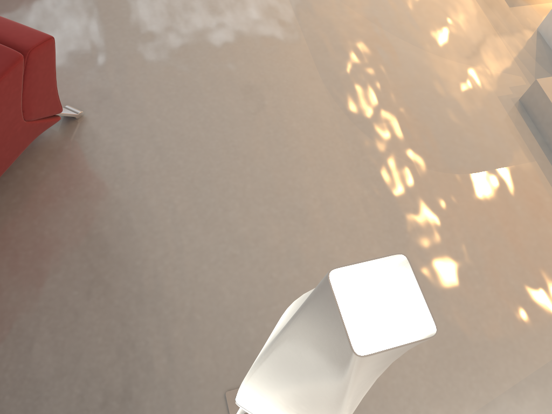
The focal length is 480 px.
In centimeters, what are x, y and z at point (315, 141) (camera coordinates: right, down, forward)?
(24, -39, 288)

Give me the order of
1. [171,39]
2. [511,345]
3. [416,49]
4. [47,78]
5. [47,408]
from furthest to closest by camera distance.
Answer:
[416,49] → [171,39] → [511,345] → [47,78] → [47,408]

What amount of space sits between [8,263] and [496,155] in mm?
2823

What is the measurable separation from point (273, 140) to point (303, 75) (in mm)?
567

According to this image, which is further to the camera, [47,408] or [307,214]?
[307,214]

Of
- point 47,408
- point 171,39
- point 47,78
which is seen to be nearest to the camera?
point 47,408

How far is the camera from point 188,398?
2.15 meters

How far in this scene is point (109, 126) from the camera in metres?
2.77

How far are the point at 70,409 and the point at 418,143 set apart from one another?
7.72ft

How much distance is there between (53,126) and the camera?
2732mm

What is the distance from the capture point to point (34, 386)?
6.89 ft

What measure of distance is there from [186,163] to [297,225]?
0.72 meters

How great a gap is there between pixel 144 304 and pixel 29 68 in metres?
1.19

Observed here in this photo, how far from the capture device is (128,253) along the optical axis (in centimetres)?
243

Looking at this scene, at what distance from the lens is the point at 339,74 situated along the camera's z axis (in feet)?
10.4

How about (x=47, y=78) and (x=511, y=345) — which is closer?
(x=47, y=78)

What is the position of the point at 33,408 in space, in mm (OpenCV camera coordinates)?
(-1045, 868, 2062)

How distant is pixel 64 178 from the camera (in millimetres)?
2585

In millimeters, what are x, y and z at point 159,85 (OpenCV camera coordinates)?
(-717, -746, 2949)

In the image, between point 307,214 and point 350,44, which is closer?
point 307,214

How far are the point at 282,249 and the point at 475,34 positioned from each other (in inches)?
88.9

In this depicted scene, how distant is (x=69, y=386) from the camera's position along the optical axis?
2.12 meters

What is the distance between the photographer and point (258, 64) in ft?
10.2
